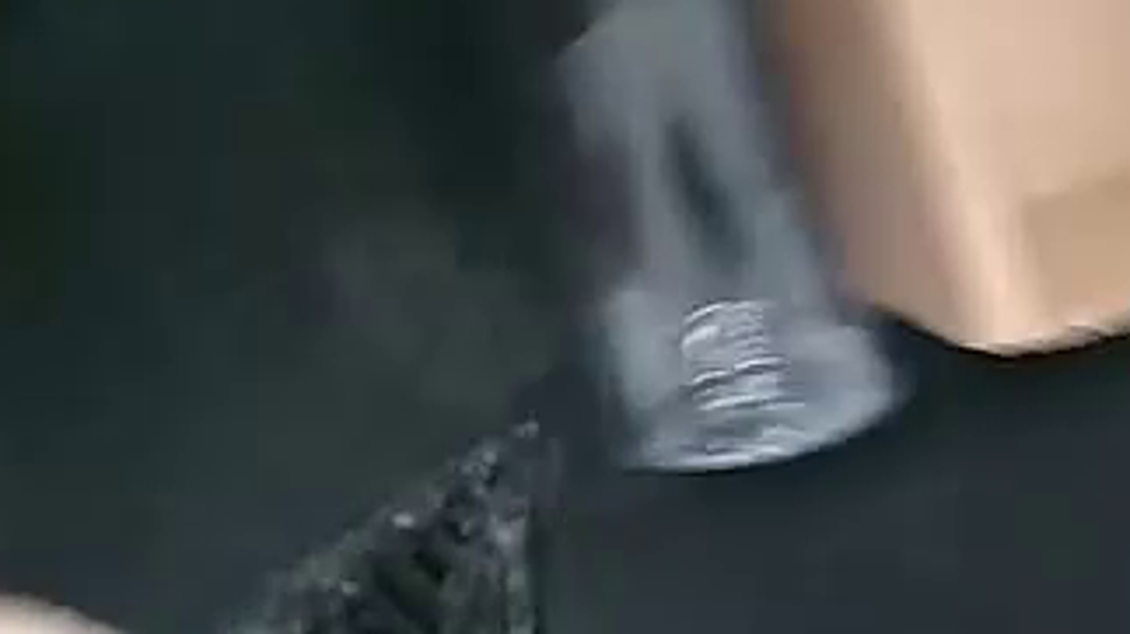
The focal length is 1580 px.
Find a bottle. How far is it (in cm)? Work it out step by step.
Position in the image: (729, 355)
Opposite edges: (529, 71), (746, 1)
Size in the image = √((746 - 529)² + (71 - 1)²) = 228 px
Actual size ≈ 3.1 cm
Depth = focal length × actual size / size in the image = 1580 × 3.1 / 228 = 21.5 cm
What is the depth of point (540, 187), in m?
0.229
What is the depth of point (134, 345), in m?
0.220
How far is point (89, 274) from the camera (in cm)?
21.7
